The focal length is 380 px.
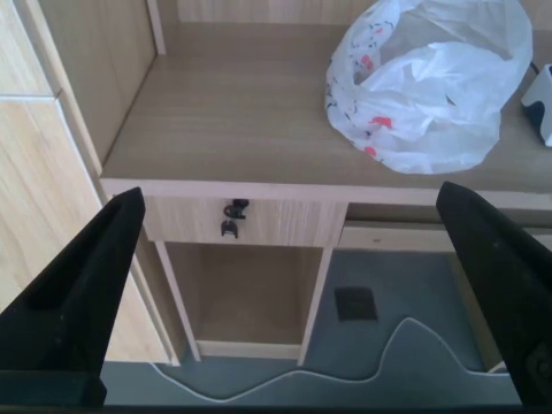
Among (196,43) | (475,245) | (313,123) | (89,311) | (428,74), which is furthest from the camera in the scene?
(196,43)

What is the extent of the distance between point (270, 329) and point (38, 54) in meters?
0.733

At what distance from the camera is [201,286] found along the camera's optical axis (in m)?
0.885

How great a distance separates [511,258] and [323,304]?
3.245ft

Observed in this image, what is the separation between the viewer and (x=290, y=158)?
481 millimetres

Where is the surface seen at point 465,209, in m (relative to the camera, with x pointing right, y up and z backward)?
(0.056, -0.001, -0.116)

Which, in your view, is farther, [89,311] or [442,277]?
[442,277]

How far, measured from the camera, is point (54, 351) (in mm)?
70

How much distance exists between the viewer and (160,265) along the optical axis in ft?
2.241

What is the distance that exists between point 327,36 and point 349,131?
0.295 meters

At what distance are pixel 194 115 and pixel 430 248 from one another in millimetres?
389

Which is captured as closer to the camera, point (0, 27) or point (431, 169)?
point (0, 27)

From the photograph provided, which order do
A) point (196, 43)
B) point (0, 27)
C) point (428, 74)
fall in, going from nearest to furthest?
1. point (0, 27)
2. point (428, 74)
3. point (196, 43)

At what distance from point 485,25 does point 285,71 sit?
0.914 ft

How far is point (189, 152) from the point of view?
0.478m

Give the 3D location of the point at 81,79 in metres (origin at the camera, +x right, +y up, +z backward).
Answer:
(-0.205, 0.134, -0.392)

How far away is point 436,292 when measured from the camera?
1.084 m

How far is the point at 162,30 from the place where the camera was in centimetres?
61.3

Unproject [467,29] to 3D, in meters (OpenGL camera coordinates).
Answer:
(0.271, 0.251, -0.557)

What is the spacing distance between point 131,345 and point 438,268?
0.860 metres

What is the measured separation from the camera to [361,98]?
0.424m

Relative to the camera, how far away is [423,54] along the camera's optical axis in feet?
1.246
